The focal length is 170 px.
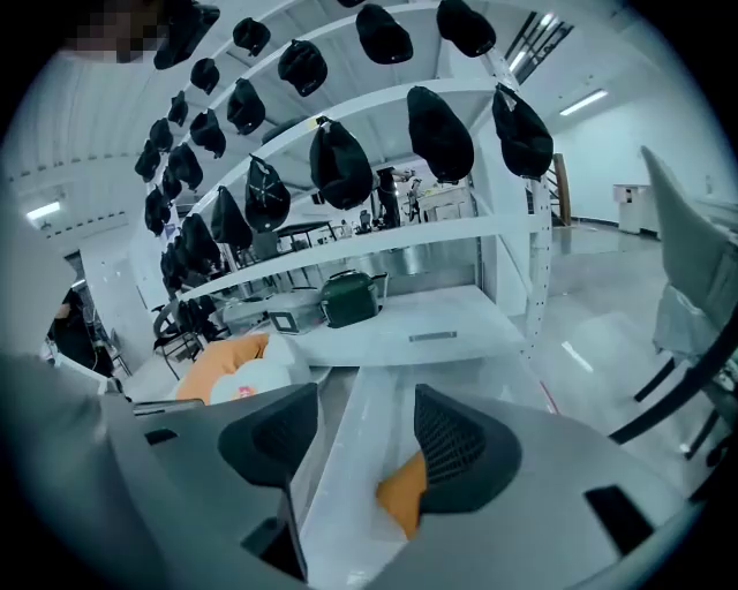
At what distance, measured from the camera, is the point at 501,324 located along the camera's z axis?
0.573 metres

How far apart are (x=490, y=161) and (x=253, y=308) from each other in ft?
5.832

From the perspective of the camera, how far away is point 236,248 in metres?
0.562

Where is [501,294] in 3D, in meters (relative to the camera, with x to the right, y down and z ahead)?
(0.767, -0.032, 0.831)

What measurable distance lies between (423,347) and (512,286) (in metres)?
0.692

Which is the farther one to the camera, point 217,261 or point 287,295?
point 287,295

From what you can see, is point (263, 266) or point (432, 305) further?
point (432, 305)

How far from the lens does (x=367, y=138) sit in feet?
1.768

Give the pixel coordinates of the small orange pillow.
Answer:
(404, 490)

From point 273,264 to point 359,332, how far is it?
50.0 cm

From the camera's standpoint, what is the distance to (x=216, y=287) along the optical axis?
0.723 m

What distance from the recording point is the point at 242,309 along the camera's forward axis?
1181mm

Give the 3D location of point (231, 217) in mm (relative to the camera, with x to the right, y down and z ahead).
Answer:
(-460, -287, 478)

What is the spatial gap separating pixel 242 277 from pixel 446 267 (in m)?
1.120

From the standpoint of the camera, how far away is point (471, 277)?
1004 mm

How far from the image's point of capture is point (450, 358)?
1.805ft

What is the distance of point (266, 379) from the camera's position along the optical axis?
394 mm

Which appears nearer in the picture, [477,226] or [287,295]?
[477,226]
